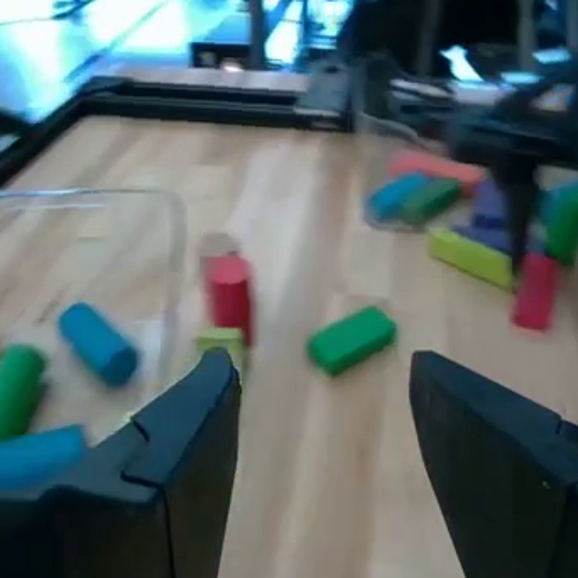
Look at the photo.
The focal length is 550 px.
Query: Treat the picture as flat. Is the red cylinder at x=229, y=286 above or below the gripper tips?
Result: above
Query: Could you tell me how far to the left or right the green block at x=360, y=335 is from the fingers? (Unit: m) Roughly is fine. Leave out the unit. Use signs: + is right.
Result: +0.05
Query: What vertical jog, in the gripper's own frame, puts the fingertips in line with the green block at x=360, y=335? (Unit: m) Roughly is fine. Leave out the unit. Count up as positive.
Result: -0.11
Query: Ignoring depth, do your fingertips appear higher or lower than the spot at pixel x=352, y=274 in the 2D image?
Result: lower
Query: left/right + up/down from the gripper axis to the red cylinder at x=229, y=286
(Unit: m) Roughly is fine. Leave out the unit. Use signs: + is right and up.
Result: (-0.04, -0.07)
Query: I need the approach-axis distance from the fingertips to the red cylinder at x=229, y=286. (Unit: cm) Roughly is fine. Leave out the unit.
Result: 24
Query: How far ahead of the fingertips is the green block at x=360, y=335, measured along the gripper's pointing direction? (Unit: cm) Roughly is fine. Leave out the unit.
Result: 25
